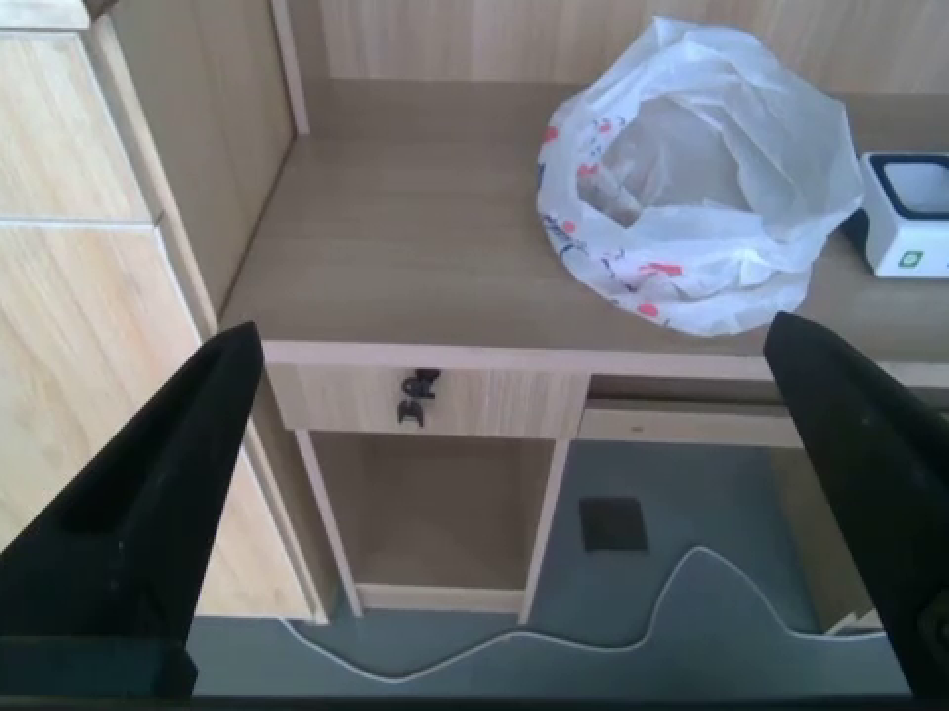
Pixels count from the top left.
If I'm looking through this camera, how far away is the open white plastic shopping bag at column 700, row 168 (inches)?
26.5 inches
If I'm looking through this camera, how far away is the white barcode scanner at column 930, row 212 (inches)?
22.6 inches
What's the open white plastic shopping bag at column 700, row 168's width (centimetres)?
26.6 centimetres
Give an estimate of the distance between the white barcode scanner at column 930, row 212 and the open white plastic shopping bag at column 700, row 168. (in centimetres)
20.5 centimetres
